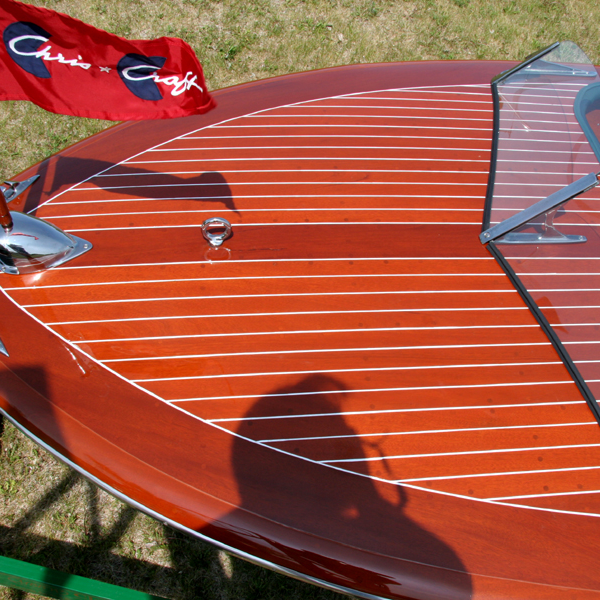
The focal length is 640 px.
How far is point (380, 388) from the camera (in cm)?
124.2
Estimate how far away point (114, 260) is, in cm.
135.5
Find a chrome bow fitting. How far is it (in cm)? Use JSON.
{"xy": [32, 245], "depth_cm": 132.1}
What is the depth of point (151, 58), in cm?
115.4
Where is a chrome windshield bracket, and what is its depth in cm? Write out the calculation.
Position in the image: (535, 213)
Edges: (483, 243), (597, 184)
Size in pixels = sqrt((597 - 483)**2 + (243 - 184)**2) = 128 px
Real size ~ 28.9 cm
Depth = focal length * real size / size in pixels = 640 * 28.9 / 128 = 144.5 cm
